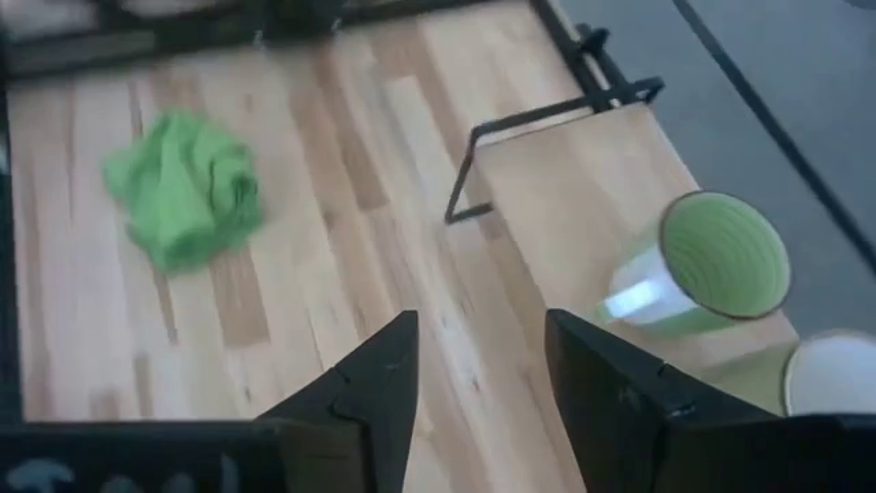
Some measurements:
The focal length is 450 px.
Input: Do you know how wide the green cloth is? No need to be exact. Don't use digits.
Output: Six inches
Input: For my depth test, please say which of the green cloth and the green mug @ (701, 280) is the farther object.
Output: The green cloth
